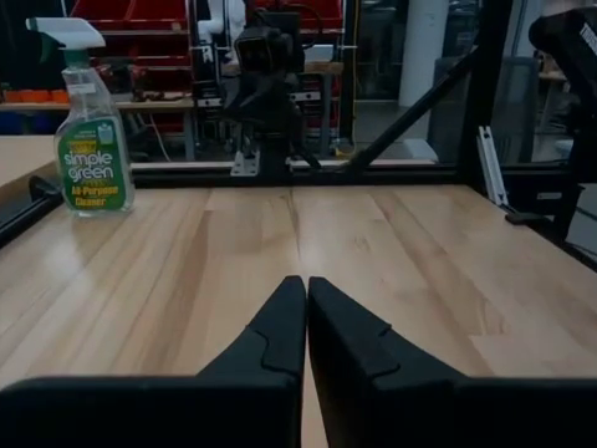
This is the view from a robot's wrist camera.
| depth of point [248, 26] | 56.8 centimeters. |
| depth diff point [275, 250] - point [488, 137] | -20.9 centimeters. |
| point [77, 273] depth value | 46.7 centimeters. |
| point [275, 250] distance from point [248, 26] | 32.0 centimeters. |
